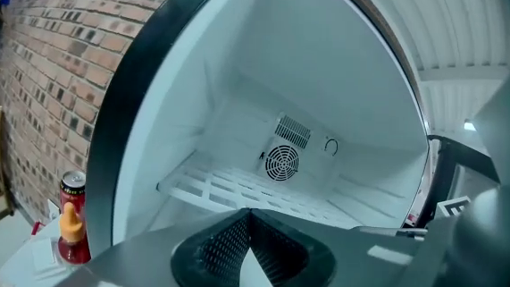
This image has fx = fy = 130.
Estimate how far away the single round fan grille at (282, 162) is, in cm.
28.9
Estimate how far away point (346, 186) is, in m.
0.28
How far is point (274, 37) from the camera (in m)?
0.13
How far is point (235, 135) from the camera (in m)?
0.26
